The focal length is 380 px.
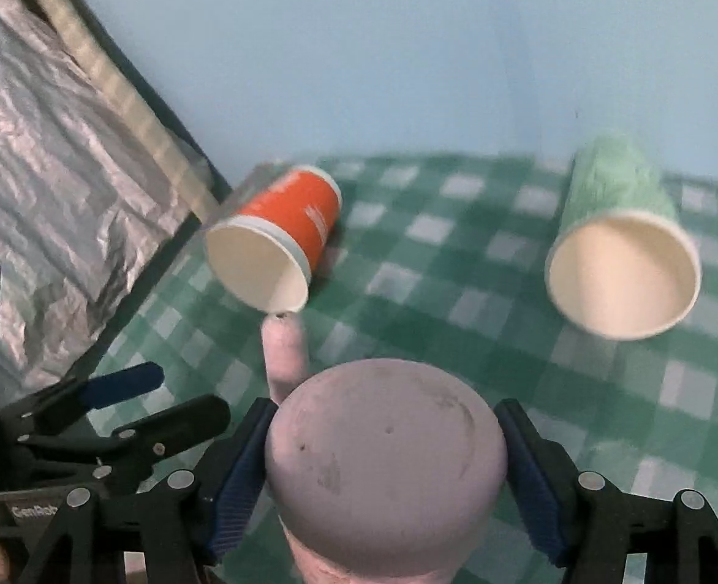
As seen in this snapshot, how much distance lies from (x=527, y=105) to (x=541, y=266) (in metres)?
0.149

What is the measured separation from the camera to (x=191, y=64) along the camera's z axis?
1.334 feet

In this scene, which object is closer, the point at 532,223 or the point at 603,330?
the point at 603,330

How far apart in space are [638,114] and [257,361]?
14.14 inches

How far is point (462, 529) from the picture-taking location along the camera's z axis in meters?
0.071

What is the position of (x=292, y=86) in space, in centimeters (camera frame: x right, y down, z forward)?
(-7.7, -23.1, 37.7)

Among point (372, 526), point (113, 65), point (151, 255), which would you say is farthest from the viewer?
point (151, 255)

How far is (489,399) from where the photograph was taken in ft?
0.631

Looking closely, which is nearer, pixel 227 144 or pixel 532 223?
pixel 532 223

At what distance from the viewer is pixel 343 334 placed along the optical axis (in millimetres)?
258

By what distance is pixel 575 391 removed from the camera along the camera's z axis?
0.573 feet

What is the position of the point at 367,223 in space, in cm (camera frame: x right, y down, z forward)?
(0.7, -5.9, 32.7)

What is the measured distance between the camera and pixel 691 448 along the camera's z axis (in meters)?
0.125

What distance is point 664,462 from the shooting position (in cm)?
12.9

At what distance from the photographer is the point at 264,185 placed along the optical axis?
0.451 m

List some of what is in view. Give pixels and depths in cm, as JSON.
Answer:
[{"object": "inverted pink cup", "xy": [385, 464], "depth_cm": 8.1}]

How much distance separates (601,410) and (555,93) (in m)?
0.244

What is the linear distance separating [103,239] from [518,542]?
62.5 cm
